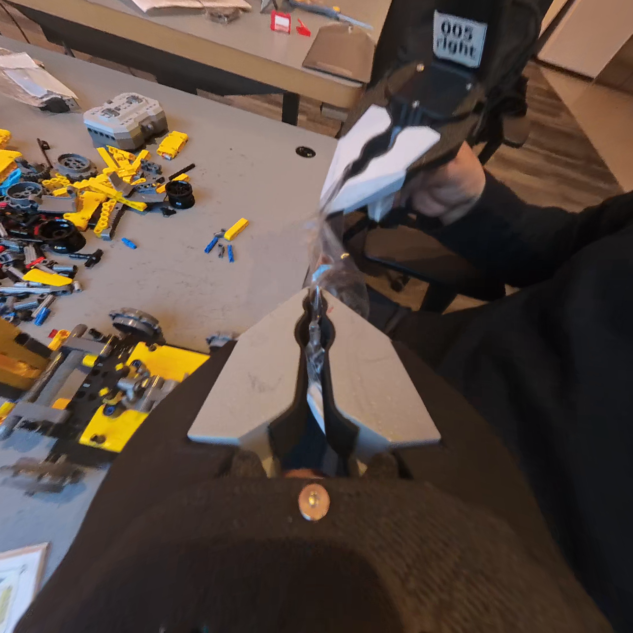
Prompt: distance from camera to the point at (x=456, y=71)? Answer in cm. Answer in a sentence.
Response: It's 21 cm away.

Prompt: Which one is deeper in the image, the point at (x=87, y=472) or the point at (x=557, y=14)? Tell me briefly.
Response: Farther: the point at (x=557, y=14)

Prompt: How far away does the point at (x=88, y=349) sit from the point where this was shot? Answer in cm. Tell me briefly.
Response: 19 cm or so.

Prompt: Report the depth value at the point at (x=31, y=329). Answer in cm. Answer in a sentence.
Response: It's about 23 cm away.

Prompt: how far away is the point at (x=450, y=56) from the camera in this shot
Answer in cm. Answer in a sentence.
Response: The camera is 20 cm from the point at (x=450, y=56).

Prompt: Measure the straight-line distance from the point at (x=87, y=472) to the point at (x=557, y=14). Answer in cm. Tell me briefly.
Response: About 585 cm apart.

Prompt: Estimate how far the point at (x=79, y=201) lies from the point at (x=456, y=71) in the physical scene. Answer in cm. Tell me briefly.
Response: Close to 39 cm.

